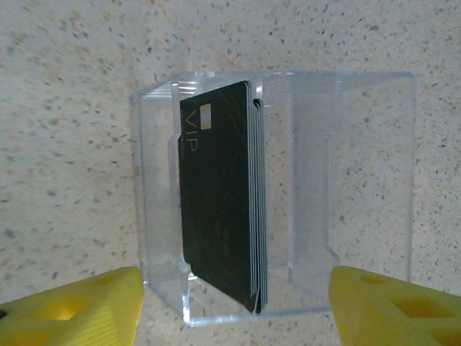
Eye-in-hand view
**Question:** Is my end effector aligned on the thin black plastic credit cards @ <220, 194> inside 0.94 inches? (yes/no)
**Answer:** yes

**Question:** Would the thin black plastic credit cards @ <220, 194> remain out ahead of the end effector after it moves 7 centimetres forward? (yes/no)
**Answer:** no

